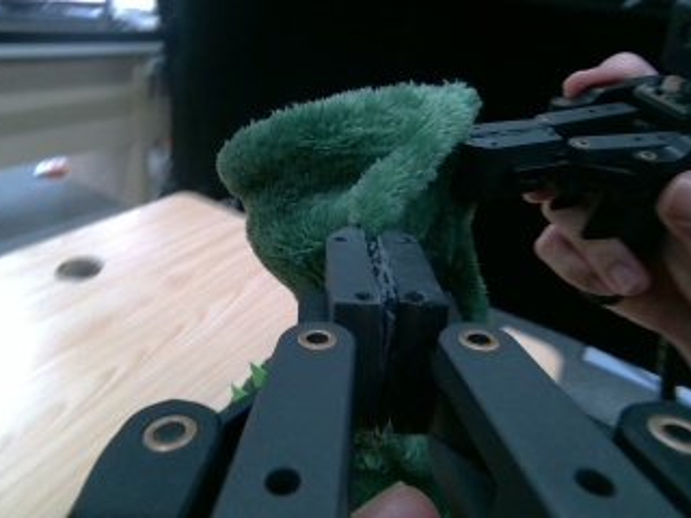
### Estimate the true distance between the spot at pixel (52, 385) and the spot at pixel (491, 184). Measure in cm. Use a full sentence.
The distance separating the spot at pixel (52, 385) and the spot at pixel (491, 184) is roughly 39.2 cm.

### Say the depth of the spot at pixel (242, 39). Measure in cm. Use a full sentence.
The camera sees the spot at pixel (242, 39) at a depth of 127.6 cm.

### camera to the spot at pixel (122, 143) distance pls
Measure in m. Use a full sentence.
The spot at pixel (122, 143) lies at roughly 1.762 m from the camera.

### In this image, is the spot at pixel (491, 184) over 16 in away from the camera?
no

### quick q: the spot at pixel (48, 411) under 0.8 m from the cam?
yes

